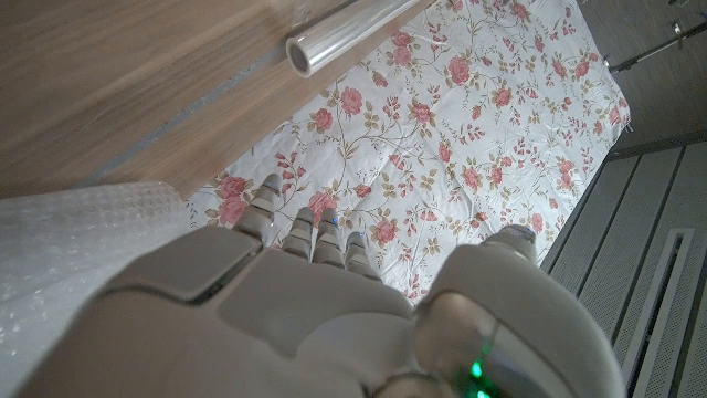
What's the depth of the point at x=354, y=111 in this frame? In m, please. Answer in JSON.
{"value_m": 0.645}
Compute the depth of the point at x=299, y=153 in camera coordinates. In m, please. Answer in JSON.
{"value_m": 0.594}
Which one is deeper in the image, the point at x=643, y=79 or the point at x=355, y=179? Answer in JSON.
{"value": "point at x=643, y=79"}
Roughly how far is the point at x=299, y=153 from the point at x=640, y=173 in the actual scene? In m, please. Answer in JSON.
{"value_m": 2.313}
